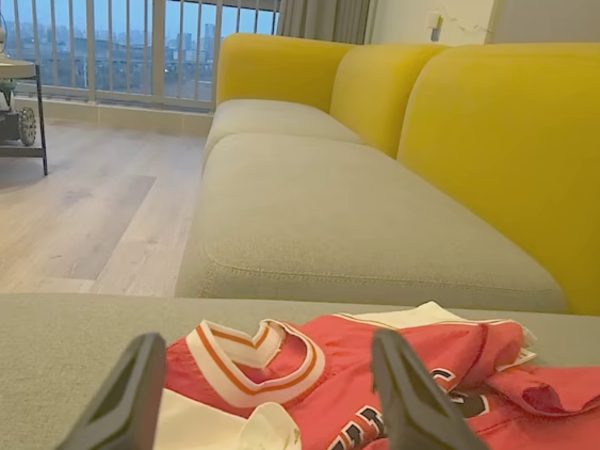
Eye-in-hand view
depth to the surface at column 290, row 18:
3.223 m.
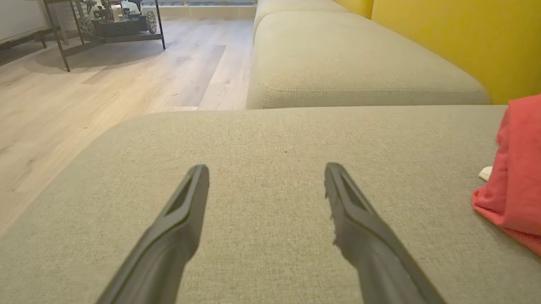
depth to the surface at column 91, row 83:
1.523 m.
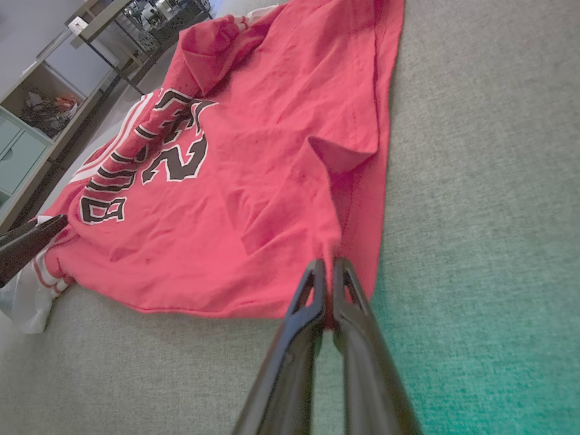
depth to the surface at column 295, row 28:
0.226 m.
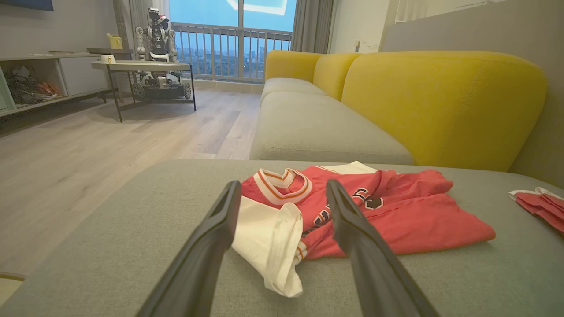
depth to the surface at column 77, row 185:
0.985 m.
